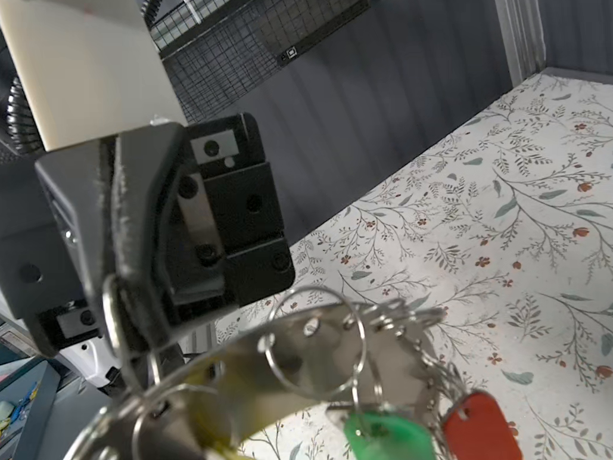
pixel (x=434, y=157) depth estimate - 70.7 cm
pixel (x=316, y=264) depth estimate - 65.7 cm
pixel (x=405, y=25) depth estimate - 71.7 cm
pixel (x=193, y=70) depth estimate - 63.0 cm
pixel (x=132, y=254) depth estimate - 7.8 cm
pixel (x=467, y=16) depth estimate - 74.0 cm
